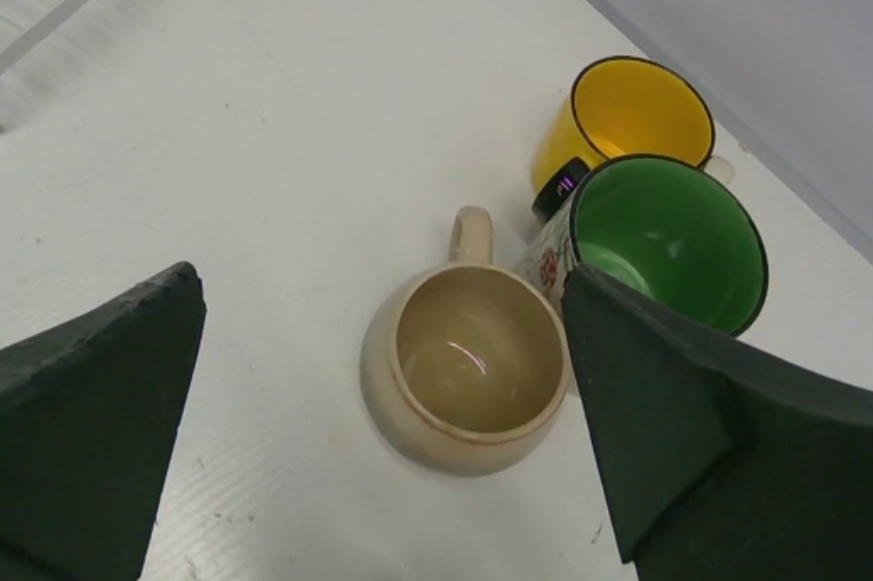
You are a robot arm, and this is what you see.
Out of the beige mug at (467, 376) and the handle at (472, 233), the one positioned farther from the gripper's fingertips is the beige mug.
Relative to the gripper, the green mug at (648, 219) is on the right.
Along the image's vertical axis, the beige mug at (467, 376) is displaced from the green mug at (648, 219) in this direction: down.
